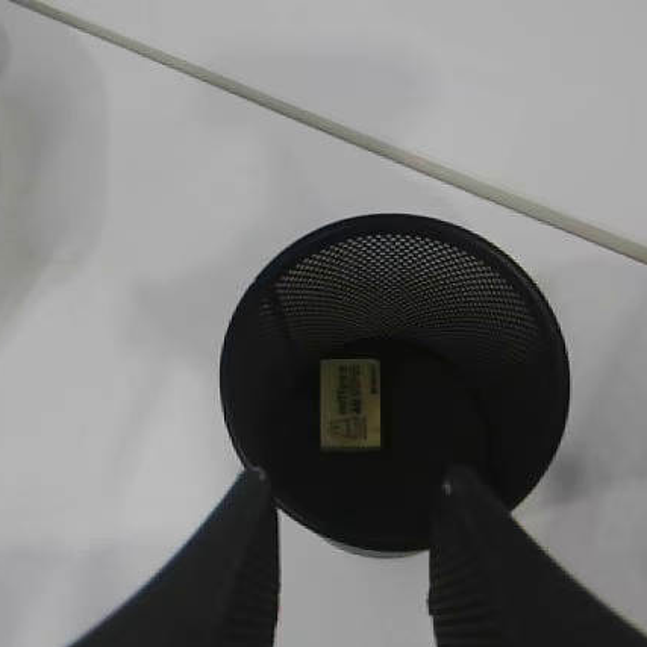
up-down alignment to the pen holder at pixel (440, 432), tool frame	0.070 metres down
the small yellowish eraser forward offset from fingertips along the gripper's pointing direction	0.129 metres
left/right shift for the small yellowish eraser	0.002 metres right
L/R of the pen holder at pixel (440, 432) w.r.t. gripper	right
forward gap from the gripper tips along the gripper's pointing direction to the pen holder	0.130 metres
